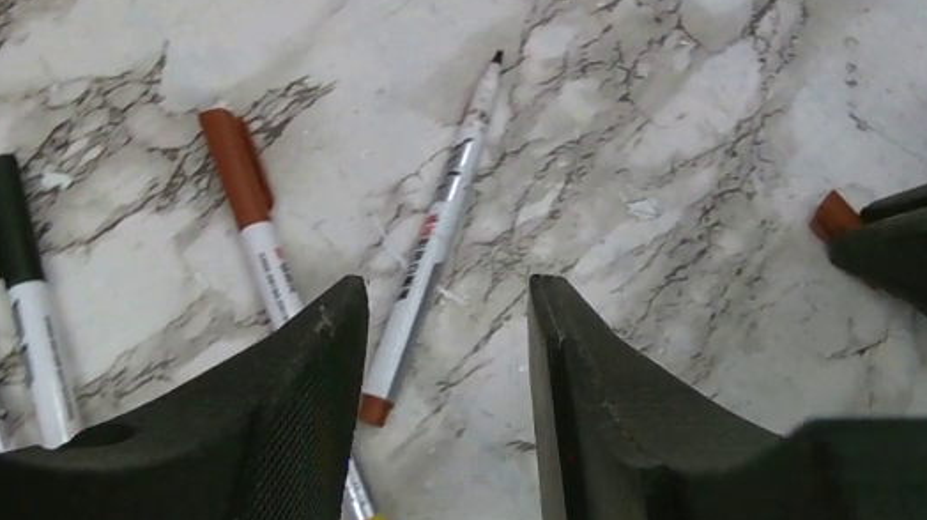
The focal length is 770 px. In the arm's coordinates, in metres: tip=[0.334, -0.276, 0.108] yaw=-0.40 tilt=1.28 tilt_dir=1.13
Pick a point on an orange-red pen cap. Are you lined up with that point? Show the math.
Orange-red pen cap: at (230, 144)
Where the gripper would land, going straight down: (414, 377)
Offset right in the picture ≈ -0.060 m
Offset up in the picture ≈ 0.069 m
Picture right, in the arm's axes = (cos(yaw), sin(yaw)) = (cos(-0.40), sin(-0.40)) = (0.921, -0.389)
Picture up, in the arm's axes = (-sin(yaw), cos(yaw)) = (0.389, 0.921)
Move = offset right × picture right + offset up × picture up = -0.060 × (0.921, -0.389) + 0.069 × (0.389, 0.921) = (-0.028, 0.087) m
New position = tip + move = (0.334, -0.276) + (-0.028, 0.087) = (0.306, -0.189) m
Distance to move = √((-0.028)² + 0.087²) = 0.091 m
Lined up (within 0.02 m)? 0.091 ≥ 0.02, so no
